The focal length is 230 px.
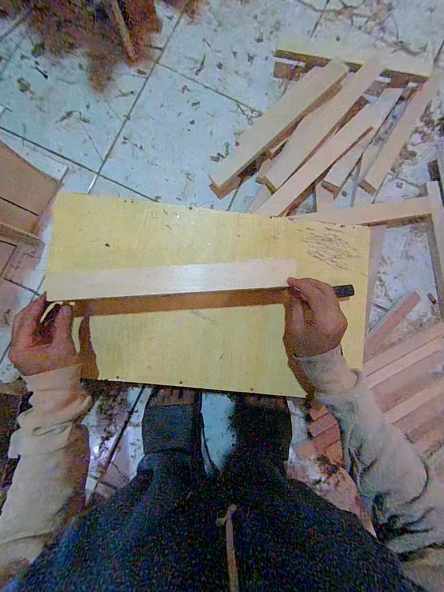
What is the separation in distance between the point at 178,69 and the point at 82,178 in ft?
1.132

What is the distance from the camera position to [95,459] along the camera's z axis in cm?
49.1

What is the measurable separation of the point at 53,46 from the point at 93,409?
2.736 feet

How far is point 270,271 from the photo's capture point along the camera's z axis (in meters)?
0.329

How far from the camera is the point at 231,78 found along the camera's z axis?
54.4 centimetres

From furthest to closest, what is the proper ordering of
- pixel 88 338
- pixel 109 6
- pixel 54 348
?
pixel 109 6
pixel 88 338
pixel 54 348

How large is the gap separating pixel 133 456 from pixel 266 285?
0.467 m

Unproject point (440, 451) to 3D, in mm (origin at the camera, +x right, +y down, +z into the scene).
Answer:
(467, 332, 487)

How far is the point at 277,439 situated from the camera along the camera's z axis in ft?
1.570

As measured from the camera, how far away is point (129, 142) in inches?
20.72

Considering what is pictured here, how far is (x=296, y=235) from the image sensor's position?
390 millimetres

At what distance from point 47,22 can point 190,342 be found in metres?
0.792

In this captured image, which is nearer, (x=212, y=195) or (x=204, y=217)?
(x=204, y=217)

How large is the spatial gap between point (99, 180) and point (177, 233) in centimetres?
29.2

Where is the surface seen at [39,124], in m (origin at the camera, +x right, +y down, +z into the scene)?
(-0.415, -0.388, 0.519)

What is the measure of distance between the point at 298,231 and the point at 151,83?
50.8 cm

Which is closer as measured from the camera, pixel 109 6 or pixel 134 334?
pixel 134 334

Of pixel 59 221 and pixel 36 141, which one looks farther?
pixel 36 141

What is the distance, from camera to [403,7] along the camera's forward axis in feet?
1.840

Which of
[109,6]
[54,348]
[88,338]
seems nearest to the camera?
[54,348]

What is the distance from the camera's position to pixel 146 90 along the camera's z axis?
534mm

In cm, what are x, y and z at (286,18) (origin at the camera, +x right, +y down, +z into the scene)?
(15.4, -66.3, 54.6)

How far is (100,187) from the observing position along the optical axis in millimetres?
516
